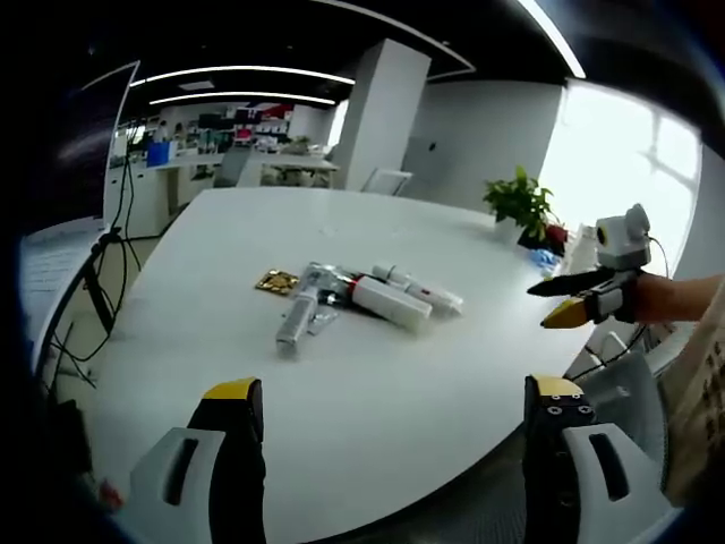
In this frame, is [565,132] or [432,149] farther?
[432,149]

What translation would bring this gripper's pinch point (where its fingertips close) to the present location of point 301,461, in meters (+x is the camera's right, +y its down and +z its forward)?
(-0.073, 0.112, 0.033)

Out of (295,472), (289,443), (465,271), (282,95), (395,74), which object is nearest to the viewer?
(295,472)

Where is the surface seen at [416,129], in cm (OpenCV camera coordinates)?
(45.8, -229.1, 317.3)

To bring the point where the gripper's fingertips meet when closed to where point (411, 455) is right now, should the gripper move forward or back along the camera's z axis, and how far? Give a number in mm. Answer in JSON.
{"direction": "forward", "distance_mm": 63}

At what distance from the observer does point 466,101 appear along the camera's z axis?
8.002 ft

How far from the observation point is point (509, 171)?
87.78 inches

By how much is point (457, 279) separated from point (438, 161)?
2936mm

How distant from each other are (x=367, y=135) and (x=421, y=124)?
121.9 cm

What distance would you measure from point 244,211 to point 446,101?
335.6 centimetres

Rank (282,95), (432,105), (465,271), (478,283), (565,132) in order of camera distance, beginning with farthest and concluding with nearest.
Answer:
(282,95), (432,105), (565,132), (465,271), (478,283)

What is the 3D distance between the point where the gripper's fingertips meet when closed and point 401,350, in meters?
0.20

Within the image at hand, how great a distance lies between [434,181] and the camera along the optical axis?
306.7 centimetres

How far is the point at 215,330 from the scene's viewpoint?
9.93 inches

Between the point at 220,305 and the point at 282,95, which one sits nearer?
the point at 220,305

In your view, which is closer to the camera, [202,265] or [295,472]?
[295,472]

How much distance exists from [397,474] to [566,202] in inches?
101.48

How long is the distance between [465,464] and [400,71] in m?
3.20

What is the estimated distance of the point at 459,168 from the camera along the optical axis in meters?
2.73

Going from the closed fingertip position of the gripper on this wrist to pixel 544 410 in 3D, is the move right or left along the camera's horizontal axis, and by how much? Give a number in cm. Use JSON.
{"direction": "right", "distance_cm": 6.3}

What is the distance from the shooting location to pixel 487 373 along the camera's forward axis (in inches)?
12.01

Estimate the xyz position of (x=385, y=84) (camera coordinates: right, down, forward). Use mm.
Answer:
(-10, -2211, 2076)

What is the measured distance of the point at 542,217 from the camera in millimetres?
916

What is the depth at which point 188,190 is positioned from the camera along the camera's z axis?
7.181 ft

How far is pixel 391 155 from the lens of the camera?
270.8cm

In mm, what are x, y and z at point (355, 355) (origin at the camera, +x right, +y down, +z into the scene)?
(-39, 96, 289)

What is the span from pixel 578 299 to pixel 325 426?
276mm
